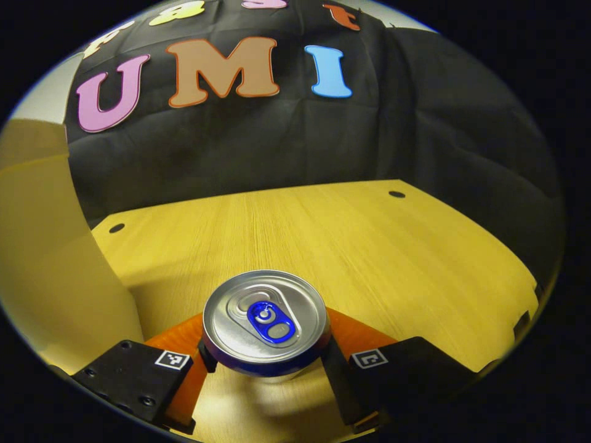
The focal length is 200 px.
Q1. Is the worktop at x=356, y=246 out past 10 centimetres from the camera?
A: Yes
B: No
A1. A

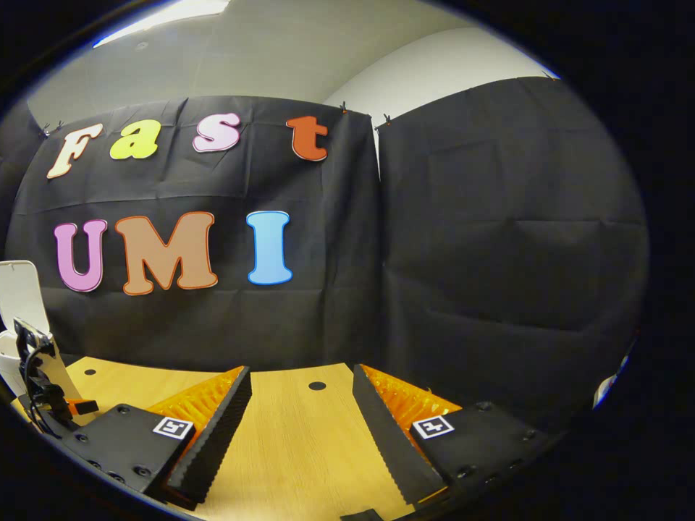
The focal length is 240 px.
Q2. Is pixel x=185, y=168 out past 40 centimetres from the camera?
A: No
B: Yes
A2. B

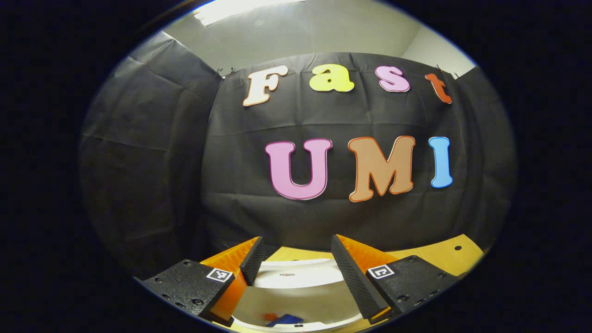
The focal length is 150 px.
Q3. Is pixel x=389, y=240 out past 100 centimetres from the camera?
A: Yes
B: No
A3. B

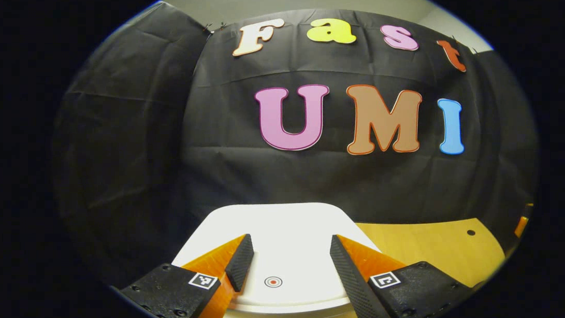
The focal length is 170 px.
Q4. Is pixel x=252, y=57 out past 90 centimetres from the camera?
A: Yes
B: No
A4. B

